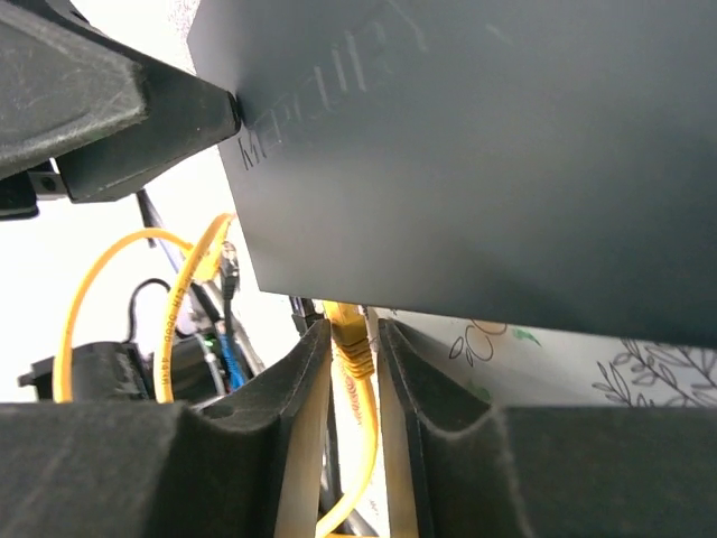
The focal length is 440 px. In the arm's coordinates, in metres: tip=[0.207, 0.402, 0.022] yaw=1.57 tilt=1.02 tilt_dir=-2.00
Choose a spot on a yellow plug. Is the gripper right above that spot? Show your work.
Yellow plug: pixel (350, 324)
Going straight down, the gripper lands at: (354, 330)
Gap right in the picture ≈ 0.001 m
Gap up in the picture ≈ 0.004 m
Picture right, in the arm's axes = (cos(yaw), sin(yaw)) = (cos(1.57), sin(1.57)) = (0.001, 1.000)
Picture up, in the arm's axes = (-sin(yaw), cos(yaw)) = (-1.000, 0.001)
Move = gap right * picture right + gap up * picture up = 0.001 * (0.001, 1.000) + 0.004 * (-1.000, 0.001) = (-0.004, 0.001) m
Goal = tip + move = (0.207, 0.402) + (-0.004, 0.001) = (0.203, 0.403) m
Length of the move = sqrt((-0.004)^2 + 0.001^2) = 0.004 m
Lined up (within 0.02 m)? 0.004 < 0.02, so yes
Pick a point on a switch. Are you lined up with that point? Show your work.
Switch: pixel (503, 146)
Going straight down, the gripper lands at: (354, 330)
Gap right in the picture ≈ 0.062 m
Gap up in the picture ≈ 0.076 m
Picture right, in the arm's axes = (cos(yaw), sin(yaw)) = (cos(1.57), sin(1.57)) = (0.001, 1.000)
Picture up, in the arm's axes = (-sin(yaw), cos(yaw)) = (-1.000, 0.001)
Move = gap right * picture right + gap up * picture up = 0.062 * (0.001, 1.000) + 0.076 * (-1.000, 0.001) = (-0.076, 0.062) m
Goal = tip + move = (0.207, 0.402) + (-0.076, 0.062) = (0.131, 0.464) m
Length of the move = sqrt((-0.076)^2 + 0.062^2) = 0.098 m
Lined up (within 0.02 m)? 0.098 >= 0.02, so no
